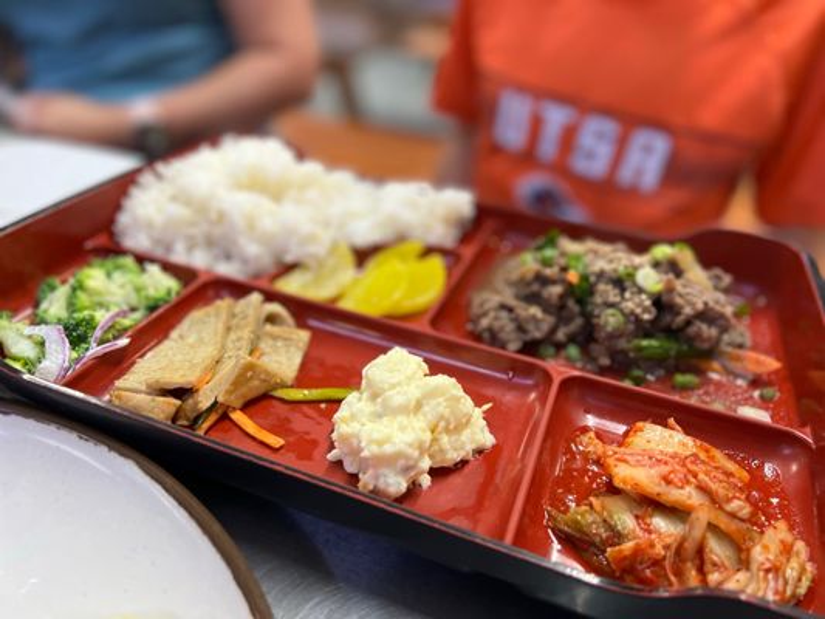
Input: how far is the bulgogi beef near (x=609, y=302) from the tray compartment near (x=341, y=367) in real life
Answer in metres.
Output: About 0.112 m, straight-line.
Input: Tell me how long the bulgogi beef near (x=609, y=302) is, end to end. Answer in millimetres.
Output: It measures roughly 110 mm.
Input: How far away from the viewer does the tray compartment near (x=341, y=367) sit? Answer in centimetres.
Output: The camera is 40.5 cm from the tray compartment near (x=341, y=367).
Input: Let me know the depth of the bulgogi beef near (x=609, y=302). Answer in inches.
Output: 16.4 in or so.
